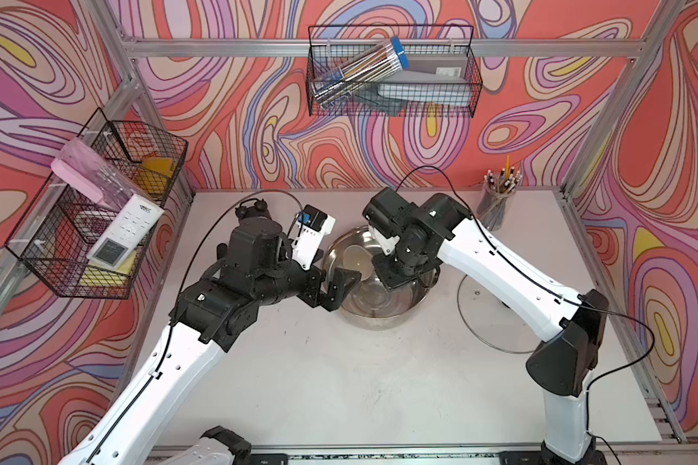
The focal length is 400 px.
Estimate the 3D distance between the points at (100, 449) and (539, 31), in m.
1.075
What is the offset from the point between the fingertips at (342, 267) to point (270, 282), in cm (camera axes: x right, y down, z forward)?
-9.6, 0.7, -13.7
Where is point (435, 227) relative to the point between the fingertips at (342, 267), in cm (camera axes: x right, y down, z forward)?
13.3, -7.1, -15.7
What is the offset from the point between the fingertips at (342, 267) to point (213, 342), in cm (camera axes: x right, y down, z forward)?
-13.9, 6.2, -23.7
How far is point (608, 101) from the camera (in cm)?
103.0
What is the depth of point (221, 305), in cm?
47.6
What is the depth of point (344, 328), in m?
0.932
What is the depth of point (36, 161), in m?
0.685
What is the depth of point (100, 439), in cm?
39.7
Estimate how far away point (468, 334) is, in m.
0.935
